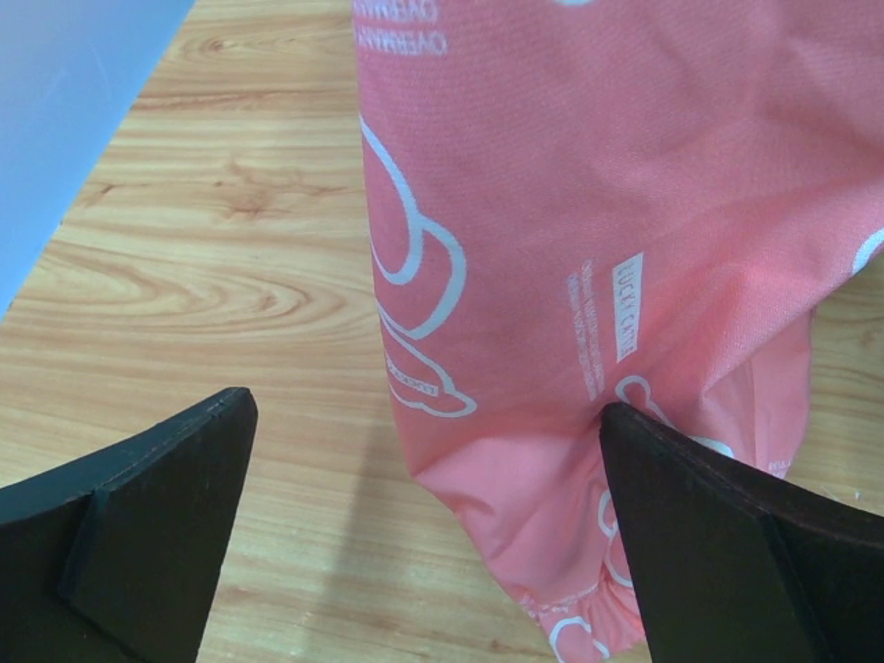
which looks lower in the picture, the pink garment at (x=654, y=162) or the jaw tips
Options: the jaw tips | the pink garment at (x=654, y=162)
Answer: the jaw tips
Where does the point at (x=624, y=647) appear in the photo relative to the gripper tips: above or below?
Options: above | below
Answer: below
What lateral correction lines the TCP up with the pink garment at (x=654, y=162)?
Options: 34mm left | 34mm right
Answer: 34mm right
